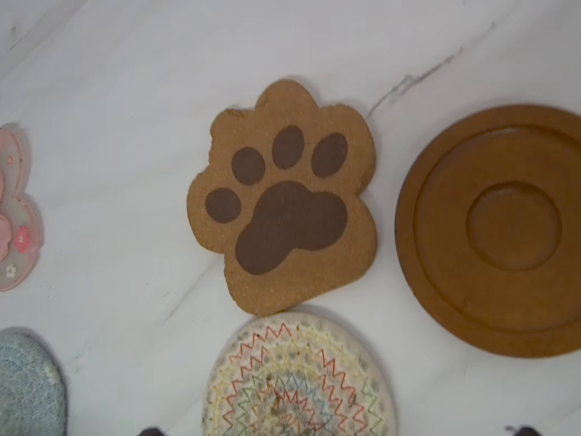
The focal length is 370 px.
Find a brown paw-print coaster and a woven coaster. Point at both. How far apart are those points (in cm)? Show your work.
Brown paw-print coaster: at (279, 212), depth ≈ 20.9 cm
Woven coaster: at (298, 422), depth ≈ 19.3 cm
Offset in the image plane ≈ 10.4 cm
Depth offset = 20.9 − 19.3 = 1.6 cm
Total distance = √(offset in the image plane² + depth offset²) = √(10.4² + 1.6²) = 10.5 cm
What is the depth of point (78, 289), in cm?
24.9
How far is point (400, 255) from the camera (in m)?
0.182
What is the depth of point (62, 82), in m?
0.284
